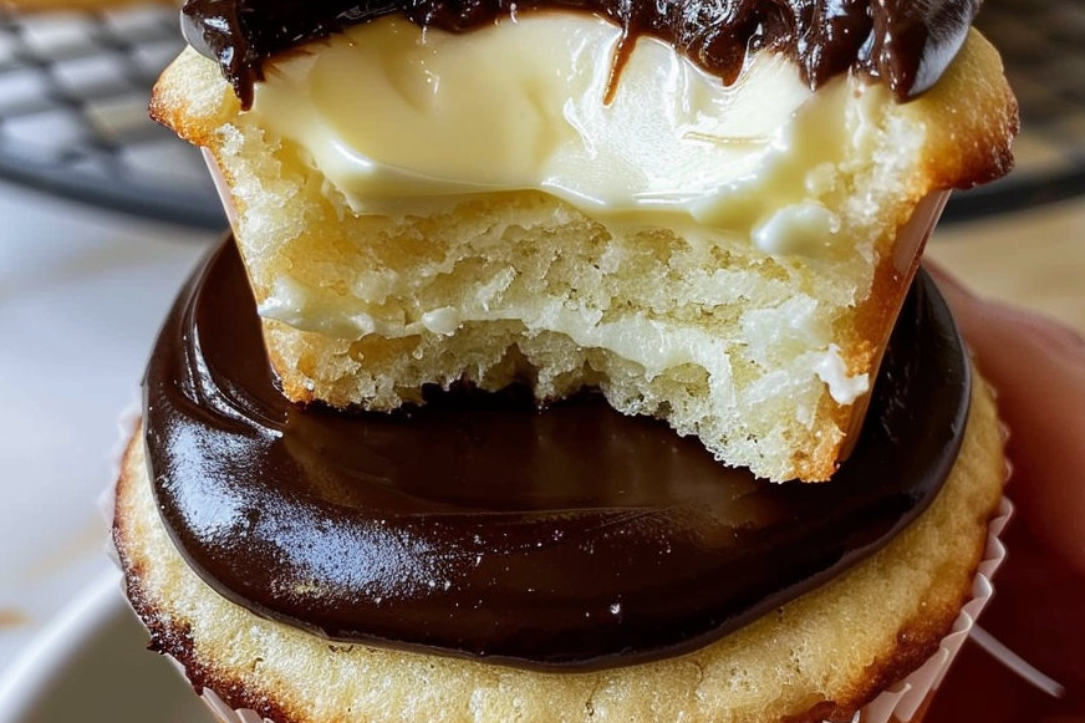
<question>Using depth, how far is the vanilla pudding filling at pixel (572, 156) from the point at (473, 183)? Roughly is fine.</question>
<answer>The segment joining the vanilla pudding filling at pixel (572, 156) and the point at (473, 183) has a length of 8mm.</answer>
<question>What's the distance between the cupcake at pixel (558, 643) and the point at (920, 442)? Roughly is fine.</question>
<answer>Taking depth into account, the cupcake at pixel (558, 643) and the point at (920, 442) are 35mm apart.</answer>
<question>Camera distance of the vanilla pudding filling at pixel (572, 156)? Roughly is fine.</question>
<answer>The vanilla pudding filling at pixel (572, 156) appears at a camera distance of 164mm.</answer>
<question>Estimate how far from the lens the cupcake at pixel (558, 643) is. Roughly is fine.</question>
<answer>The cupcake at pixel (558, 643) is at a depth of 157mm.</answer>
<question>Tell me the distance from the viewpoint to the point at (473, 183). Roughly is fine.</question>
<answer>The point at (473, 183) sits 164mm from the camera.</answer>
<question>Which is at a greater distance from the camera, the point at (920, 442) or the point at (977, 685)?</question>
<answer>Between the point at (977, 685) and the point at (920, 442), the one that lies farther from the camera is the point at (977, 685).</answer>
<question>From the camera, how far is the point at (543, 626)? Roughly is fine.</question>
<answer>The point at (543, 626) lies at roughly 157mm from the camera.</answer>
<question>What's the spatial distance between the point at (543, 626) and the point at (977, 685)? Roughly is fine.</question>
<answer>The actual distance between the point at (543, 626) and the point at (977, 685) is close to 81mm.</answer>
